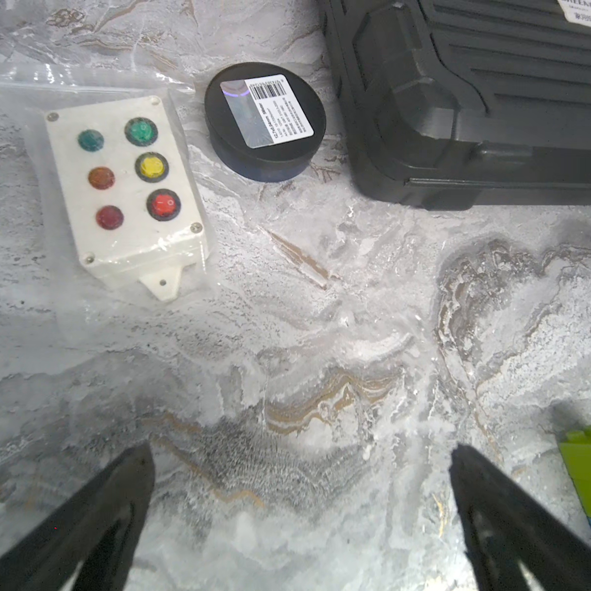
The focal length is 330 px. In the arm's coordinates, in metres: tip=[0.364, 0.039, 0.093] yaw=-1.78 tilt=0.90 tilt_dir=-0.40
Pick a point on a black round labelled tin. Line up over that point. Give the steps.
Black round labelled tin: at (274, 163)
Spot straight below the gripper: (265, 452)
Gap right in the picture ≈ -0.003 m
Gap up in the picture ≈ 0.158 m
Picture right, in the arm's axes = (cos(yaw), sin(yaw)) = (cos(-1.78), sin(-1.78)) = (-0.208, -0.978)
Picture up, in the arm's axes = (-sin(yaw), cos(yaw)) = (0.978, -0.208)
Move = gap right × picture right + gap up × picture up = -0.003 × (-0.208, -0.978) + 0.158 × (0.978, -0.208) = (0.155, -0.030) m
New position = tip + move = (0.364, 0.039) + (0.155, -0.030) = (0.519, 0.009) m
Length of the move = √(0.155² + (-0.030)²) = 0.158 m
Already lined up (within 0.02 m)? 0.158 ≥ 0.02, so no
